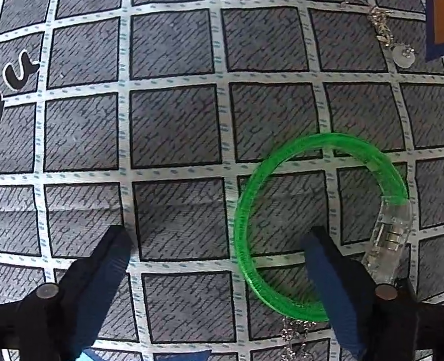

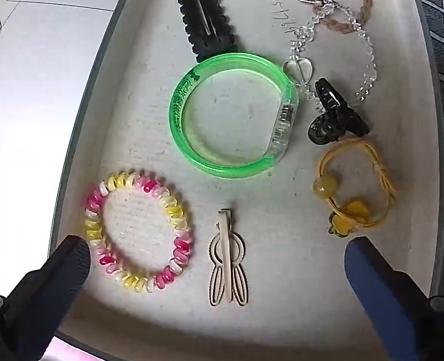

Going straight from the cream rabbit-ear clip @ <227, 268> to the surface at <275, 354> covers 6.2 cm.
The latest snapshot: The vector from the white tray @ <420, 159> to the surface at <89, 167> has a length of 20.8 cm.
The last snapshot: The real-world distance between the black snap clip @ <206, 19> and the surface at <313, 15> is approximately 7.8 cm.
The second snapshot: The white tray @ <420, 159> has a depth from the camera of 16.5 cm.
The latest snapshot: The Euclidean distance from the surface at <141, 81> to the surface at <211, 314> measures 15.7 cm.
